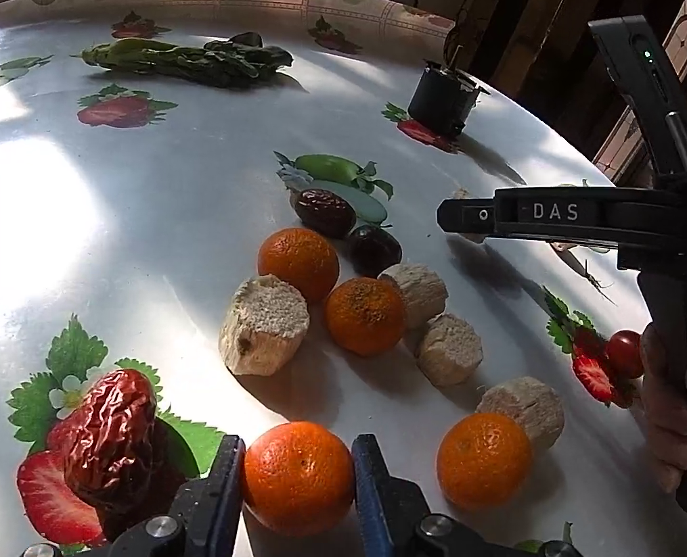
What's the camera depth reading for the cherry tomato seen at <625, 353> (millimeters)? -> ~213 millimetres
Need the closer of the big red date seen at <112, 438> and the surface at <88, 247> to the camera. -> The big red date seen at <112, 438>
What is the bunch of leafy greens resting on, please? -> The strawberry-patterned table covering.
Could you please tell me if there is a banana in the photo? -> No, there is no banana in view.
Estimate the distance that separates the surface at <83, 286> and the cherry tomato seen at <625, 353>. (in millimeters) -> ~292 millimetres
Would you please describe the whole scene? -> Several orange citrus fruits, wrinkled dark red dates and pale, rough-surfaced cylindrical chunks lie on a shiny table covering printed with strawberries and leaves. One orange fruit sits between the gripper's jaws at the bottom, while another black gripper reaches in from the right. Leafy greens and a small dark container are toward the back, and bright light falls across the left side.
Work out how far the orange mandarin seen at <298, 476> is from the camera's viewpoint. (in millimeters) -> ~93 millimetres
